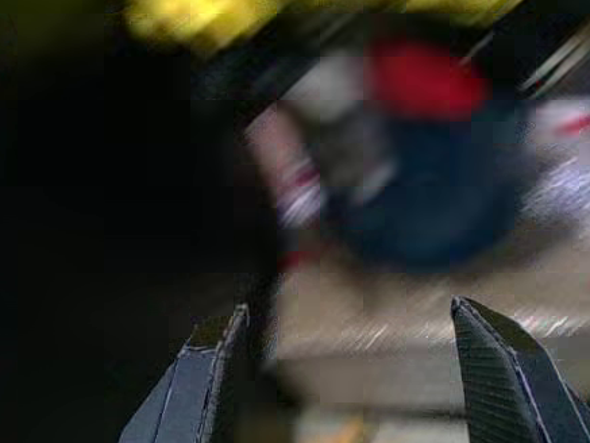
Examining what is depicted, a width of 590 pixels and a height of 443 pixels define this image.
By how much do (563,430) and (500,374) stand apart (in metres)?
0.015

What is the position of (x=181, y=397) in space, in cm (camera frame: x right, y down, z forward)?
(-1.7, 2.6, 7.9)

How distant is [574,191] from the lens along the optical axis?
1.762 feet

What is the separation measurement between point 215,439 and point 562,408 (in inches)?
1.90

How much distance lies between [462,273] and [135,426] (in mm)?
484

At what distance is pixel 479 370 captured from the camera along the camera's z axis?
95 millimetres

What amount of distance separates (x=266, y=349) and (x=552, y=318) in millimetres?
277

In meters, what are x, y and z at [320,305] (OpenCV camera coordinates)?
(0.025, 0.085, 0.548)

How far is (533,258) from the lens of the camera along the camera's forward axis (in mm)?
505

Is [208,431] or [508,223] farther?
[508,223]

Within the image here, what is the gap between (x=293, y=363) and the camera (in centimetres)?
59.3

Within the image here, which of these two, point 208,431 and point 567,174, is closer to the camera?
point 208,431

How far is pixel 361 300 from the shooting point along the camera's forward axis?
540mm

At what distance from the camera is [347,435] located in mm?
679

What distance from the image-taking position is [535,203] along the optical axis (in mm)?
541

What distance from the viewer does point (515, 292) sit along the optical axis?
1.625 ft
